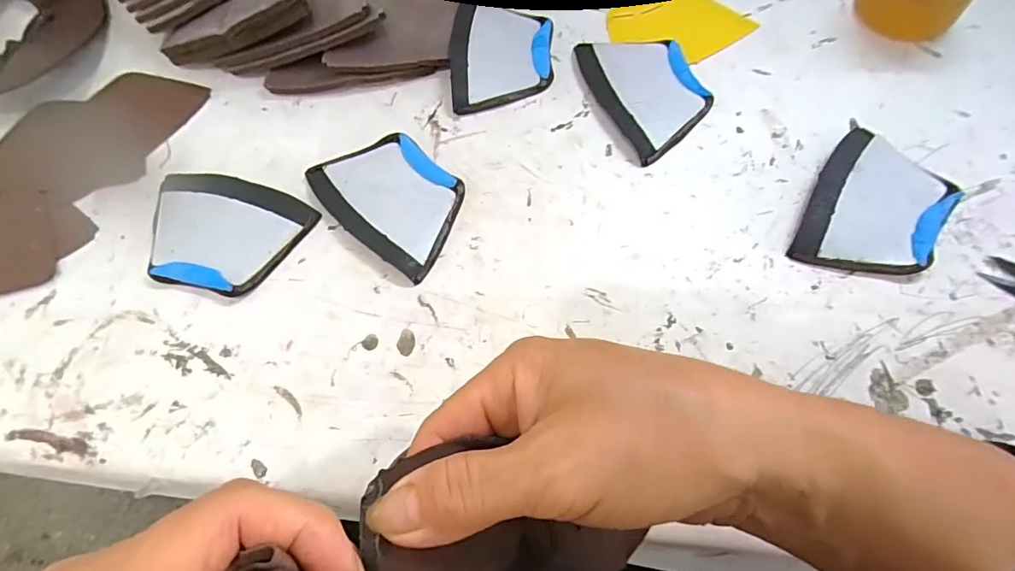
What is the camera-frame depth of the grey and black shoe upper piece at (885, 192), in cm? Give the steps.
Edges: (879, 134), (818, 265)
Physical span parallel to the image plane ≈ 8.7 cm
Span in the image = √((879 − 818)² + (265 − 134)²) = 145 px
Focal length ≈ 500 px
Distance = focal length × physical span / span in the image = 500 × 8.7 / 145 = 30.0 cm
